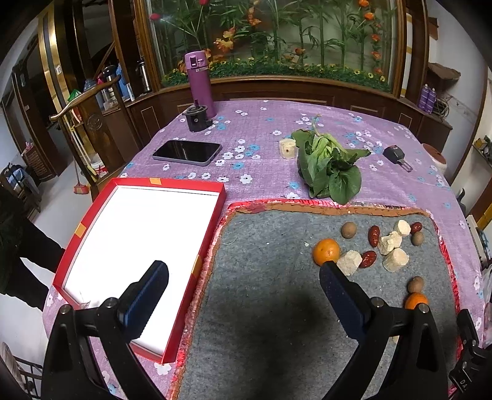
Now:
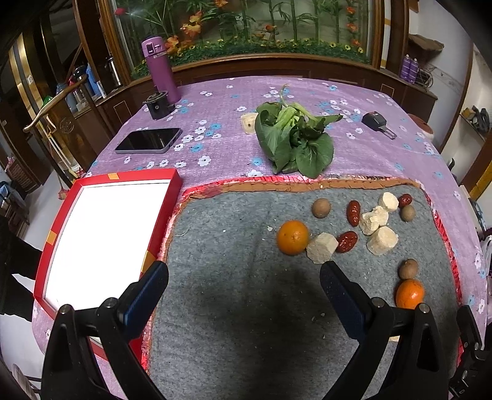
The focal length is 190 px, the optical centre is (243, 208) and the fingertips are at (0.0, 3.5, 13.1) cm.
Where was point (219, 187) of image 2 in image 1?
[263, 205]
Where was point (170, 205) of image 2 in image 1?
[217, 216]
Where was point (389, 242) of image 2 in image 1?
[401, 260]
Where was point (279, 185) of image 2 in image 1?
[314, 208]
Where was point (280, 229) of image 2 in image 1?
[316, 245]
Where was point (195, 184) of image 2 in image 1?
[239, 199]
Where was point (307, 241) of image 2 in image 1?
[338, 256]
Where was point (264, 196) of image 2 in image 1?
[302, 216]
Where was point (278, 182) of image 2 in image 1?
[314, 205]
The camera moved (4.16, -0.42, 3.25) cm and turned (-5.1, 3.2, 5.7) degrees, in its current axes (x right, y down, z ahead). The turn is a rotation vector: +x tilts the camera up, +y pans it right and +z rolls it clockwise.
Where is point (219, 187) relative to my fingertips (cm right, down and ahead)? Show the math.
In image 1: (263, 205)
Lens distortion: small
With the camera's turn undone = (263, 205) rotated by (5.1, -3.2, -5.7) degrees = (251, 187)
Shift in x = 251 − 219 = 32 px
Pixels from centre = 251 − 243 = 8 px
Depth = (focal length × move right − pixels from centre × move ahead) / shift = (190 × 4.16 − 8 × 3.25) / 32 = (790.4 − 26) / 32 = 764.4 / 32 = 23.9 cm
Right of the camera = (x − centre x) × depth / focal length = (219 − 243) × 23.9 / 190 = -3.0 cm
Down from the camera = (y − centre y) × depth / focal length = (187 − 208) × 23.9 / 190 = -2.6 cm
From the fingertips = (right, down, depth) − fingertips = (-3.0, -2.6, 23.9) − (0.0, 3.5, 13.1) = (-3.0, -6.1, 10.8) cm
Between the fingers? no
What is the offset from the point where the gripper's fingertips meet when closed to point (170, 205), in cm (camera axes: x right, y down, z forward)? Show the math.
In image 1: (217, 216)
Lens distortion: too large to triangulate
Estimated depth ≈ 22.4 cm
Right of the camera ≈ -9.2 cm
Down from the camera ≈ -0.3 cm
From the fingertips = (right, down, depth) − fingertips = (-9.2, -0.3, 22.4) − (0.0, 3.5, 13.1) = (-9.2, -3.8, 9.3) cm
Between the fingers? no
